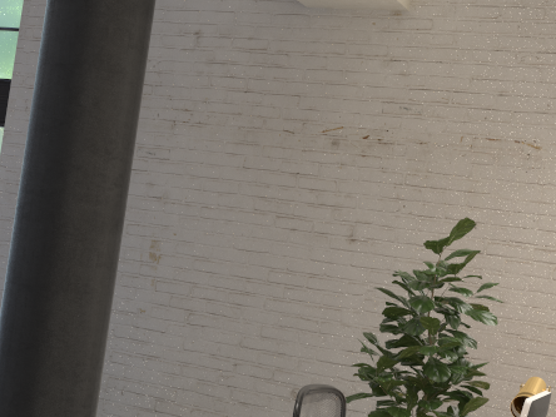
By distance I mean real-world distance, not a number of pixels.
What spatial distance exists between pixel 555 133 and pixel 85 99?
93.1 inches

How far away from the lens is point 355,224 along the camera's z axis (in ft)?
19.8

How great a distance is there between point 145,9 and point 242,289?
1.77 meters

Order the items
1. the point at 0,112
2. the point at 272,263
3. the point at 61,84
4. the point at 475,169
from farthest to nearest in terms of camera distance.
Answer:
1. the point at 0,112
2. the point at 272,263
3. the point at 475,169
4. the point at 61,84

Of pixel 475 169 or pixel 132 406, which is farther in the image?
pixel 132 406

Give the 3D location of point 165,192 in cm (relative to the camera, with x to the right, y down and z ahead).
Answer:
(-66, -10, 649)

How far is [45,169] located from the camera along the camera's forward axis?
5.13 m

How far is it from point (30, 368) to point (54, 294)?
0.35 metres

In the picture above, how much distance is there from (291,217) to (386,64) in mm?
986

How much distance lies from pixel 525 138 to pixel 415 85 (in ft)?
2.12

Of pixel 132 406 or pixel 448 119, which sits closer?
pixel 448 119

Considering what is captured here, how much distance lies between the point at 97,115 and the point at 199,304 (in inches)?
63.4

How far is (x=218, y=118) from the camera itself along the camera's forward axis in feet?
21.0

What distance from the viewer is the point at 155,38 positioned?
6600 mm

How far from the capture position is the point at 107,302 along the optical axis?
17.3ft

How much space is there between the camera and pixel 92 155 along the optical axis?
513cm

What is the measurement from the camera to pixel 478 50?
5.87m

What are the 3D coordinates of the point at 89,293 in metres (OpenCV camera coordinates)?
(-0.88, 0.40, 5.16)

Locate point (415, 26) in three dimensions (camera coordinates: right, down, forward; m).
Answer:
(0.74, -0.98, 6.01)

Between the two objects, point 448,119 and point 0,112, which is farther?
point 0,112

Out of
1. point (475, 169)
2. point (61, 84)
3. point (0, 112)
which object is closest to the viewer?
point (61, 84)

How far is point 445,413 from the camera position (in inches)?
139

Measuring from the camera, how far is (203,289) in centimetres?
635
